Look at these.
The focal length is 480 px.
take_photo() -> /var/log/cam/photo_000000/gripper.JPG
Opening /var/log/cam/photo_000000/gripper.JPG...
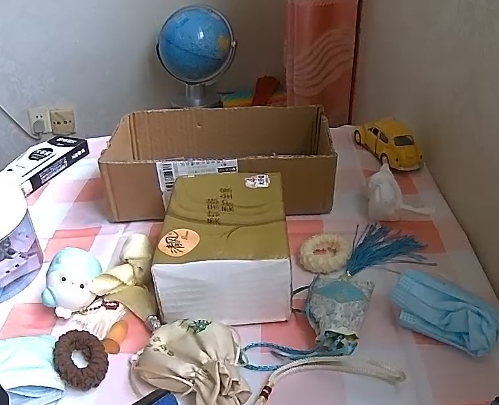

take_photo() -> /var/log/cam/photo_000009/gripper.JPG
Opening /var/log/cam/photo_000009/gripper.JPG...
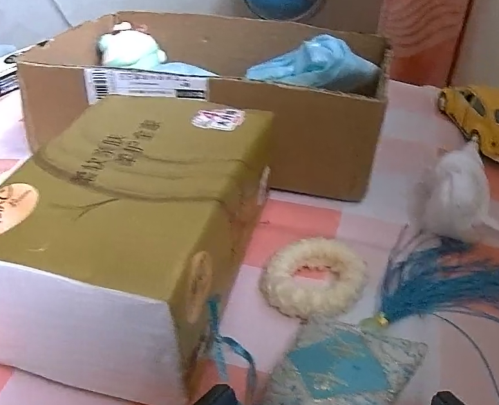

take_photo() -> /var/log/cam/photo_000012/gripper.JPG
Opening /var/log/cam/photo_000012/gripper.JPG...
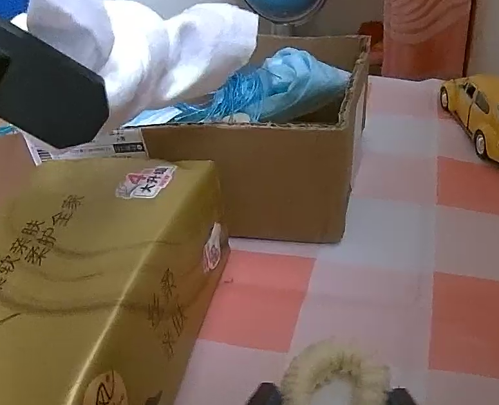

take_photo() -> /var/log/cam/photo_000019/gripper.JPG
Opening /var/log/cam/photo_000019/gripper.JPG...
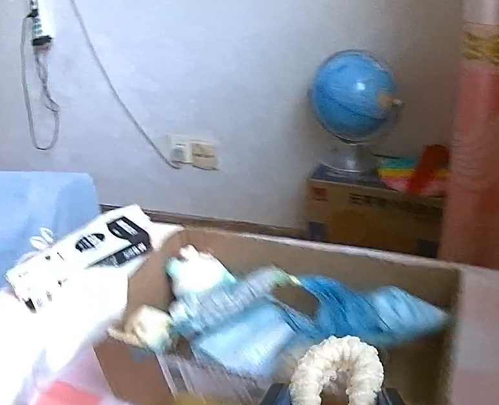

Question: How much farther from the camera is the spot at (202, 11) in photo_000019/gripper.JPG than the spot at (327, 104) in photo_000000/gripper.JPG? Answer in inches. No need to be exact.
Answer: 8

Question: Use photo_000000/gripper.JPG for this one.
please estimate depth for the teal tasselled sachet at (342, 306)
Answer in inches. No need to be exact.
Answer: 13

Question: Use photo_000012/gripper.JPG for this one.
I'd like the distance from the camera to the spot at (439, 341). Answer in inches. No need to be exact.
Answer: 7

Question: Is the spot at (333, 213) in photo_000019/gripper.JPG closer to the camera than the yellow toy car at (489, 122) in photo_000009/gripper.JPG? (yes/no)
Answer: no

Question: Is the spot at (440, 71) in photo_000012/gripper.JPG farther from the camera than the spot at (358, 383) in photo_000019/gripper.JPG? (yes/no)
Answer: yes

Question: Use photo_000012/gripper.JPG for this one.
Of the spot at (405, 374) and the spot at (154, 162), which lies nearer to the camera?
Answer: spot at (405, 374)

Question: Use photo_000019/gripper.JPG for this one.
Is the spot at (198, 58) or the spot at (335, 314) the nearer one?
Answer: spot at (335, 314)

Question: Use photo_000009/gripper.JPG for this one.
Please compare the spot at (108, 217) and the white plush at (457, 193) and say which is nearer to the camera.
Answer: spot at (108, 217)

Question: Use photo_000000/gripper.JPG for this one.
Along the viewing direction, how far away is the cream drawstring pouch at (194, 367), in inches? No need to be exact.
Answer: 11

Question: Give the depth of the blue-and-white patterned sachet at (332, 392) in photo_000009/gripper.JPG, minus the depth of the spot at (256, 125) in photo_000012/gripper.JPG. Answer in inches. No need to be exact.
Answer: -2

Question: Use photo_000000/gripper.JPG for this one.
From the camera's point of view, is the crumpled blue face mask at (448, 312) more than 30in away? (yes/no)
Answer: no

